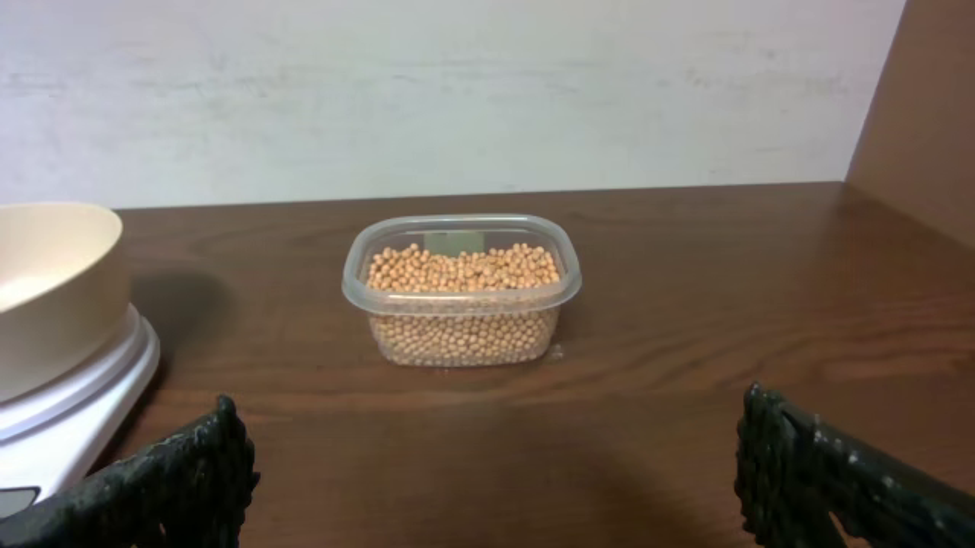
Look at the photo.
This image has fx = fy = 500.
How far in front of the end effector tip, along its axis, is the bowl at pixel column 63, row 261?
247 mm
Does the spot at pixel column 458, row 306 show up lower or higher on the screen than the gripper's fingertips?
higher
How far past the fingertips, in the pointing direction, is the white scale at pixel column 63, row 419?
147 mm
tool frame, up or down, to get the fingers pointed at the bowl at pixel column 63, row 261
down
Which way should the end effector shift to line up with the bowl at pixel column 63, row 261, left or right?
left
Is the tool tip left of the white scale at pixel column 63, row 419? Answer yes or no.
no
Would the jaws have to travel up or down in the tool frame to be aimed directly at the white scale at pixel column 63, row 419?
down
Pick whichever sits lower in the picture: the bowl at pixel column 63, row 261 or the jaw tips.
the jaw tips
